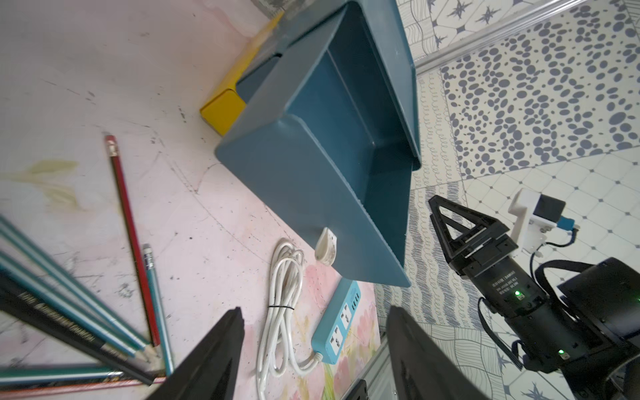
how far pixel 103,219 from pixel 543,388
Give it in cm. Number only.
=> 82.7
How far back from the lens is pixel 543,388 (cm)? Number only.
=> 48.4
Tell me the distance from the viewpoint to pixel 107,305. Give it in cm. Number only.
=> 19.4
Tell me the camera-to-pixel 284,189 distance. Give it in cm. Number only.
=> 13.9
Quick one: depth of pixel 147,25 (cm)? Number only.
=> 26.0
